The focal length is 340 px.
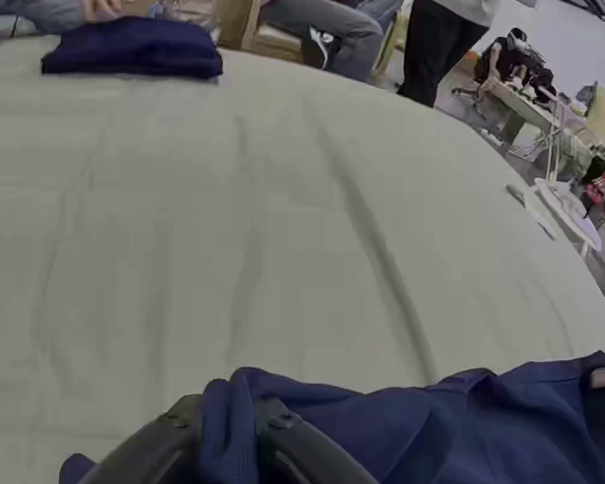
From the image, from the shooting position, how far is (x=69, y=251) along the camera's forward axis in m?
0.21

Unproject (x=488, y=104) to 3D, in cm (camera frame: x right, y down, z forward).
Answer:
(231.0, -162.4, 360.5)

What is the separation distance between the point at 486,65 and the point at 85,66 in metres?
4.68

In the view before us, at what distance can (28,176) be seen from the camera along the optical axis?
245mm

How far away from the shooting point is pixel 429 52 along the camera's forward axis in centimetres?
120.4

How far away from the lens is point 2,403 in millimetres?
123

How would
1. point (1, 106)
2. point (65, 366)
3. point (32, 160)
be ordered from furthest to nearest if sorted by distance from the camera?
point (1, 106)
point (32, 160)
point (65, 366)

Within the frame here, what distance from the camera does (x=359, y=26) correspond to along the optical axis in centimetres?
102.2

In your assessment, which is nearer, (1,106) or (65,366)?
(65,366)

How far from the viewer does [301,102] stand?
0.56 metres

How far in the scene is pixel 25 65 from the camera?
420 mm

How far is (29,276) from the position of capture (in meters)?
0.18

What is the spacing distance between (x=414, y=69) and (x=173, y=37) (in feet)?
3.61

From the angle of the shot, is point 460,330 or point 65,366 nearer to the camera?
point 65,366

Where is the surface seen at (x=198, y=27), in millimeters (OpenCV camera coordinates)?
(-189, -435, 580)

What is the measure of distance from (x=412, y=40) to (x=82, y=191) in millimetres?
1385

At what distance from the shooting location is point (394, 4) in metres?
1.09

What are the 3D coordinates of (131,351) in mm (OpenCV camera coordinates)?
(-101, 67, 180)

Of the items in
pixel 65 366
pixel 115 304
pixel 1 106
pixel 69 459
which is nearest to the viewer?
pixel 69 459

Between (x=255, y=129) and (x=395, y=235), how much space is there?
22.1 centimetres

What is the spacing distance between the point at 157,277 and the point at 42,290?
0.272ft

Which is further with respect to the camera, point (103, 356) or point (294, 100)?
point (294, 100)

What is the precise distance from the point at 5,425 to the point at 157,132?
1.098 feet
